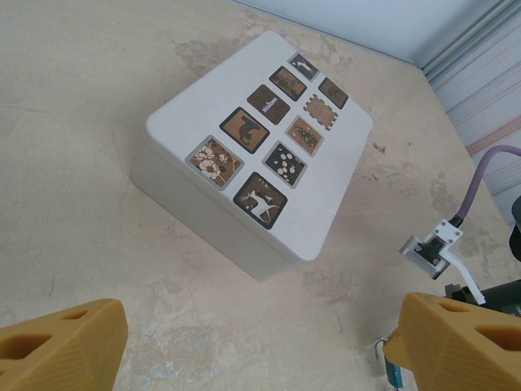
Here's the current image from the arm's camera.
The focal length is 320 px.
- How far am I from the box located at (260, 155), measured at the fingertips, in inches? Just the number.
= 8.0
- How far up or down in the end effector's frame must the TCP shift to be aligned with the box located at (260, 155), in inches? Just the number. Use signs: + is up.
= -0.9
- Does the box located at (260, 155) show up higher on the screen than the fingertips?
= yes
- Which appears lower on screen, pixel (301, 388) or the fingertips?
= pixel (301, 388)
